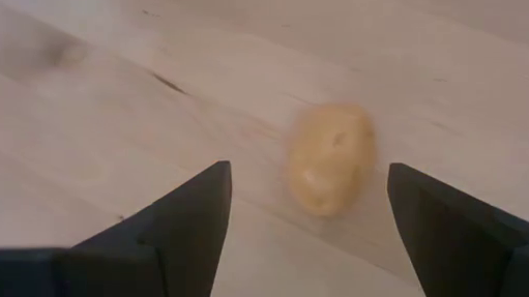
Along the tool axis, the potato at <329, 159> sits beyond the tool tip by 4.9 cm.
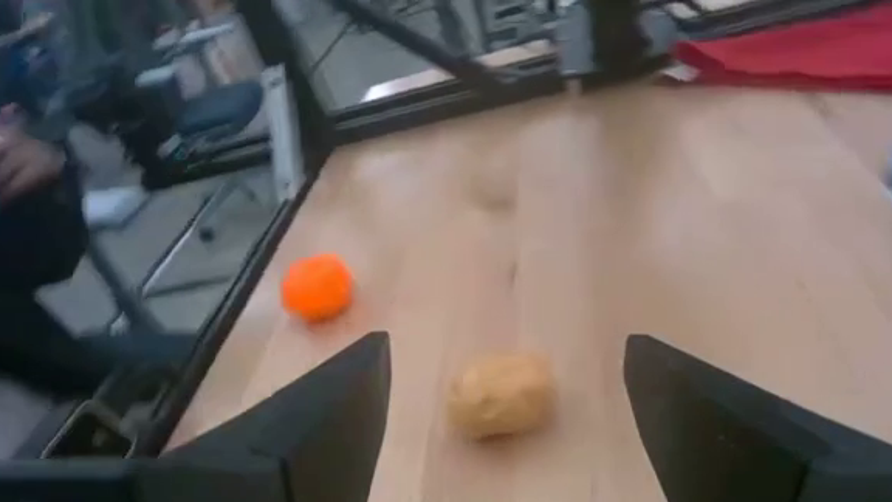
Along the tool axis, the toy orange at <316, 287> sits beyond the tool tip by 24.0 cm.
